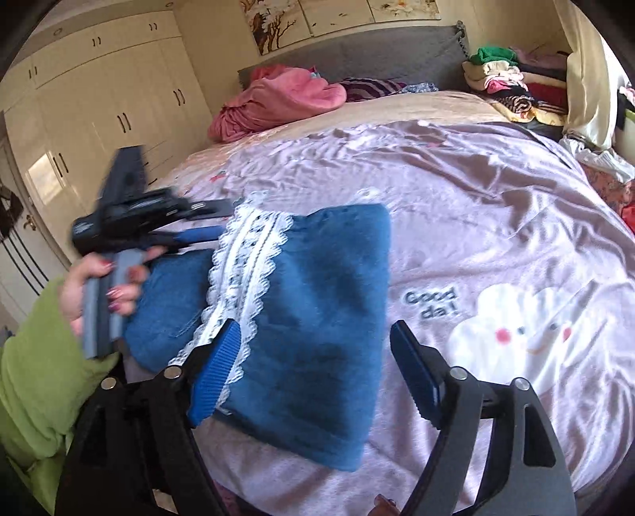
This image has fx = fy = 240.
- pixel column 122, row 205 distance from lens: 0.156 metres.
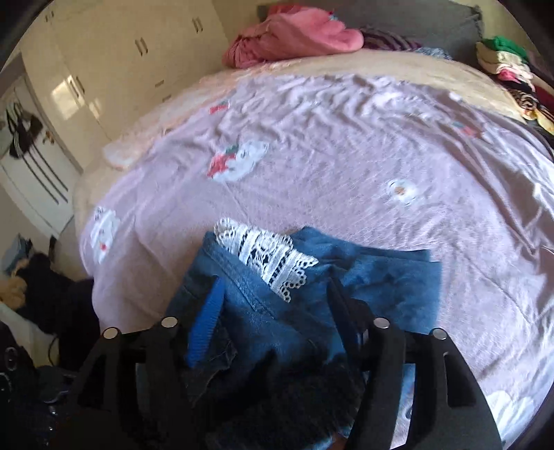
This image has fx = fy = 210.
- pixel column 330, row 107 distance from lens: 0.321 metres.
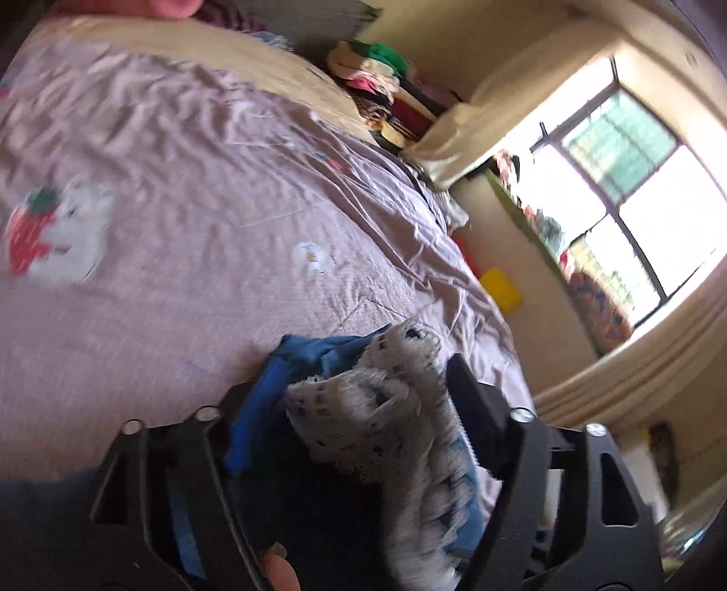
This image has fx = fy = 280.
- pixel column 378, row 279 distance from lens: 0.304 metres.
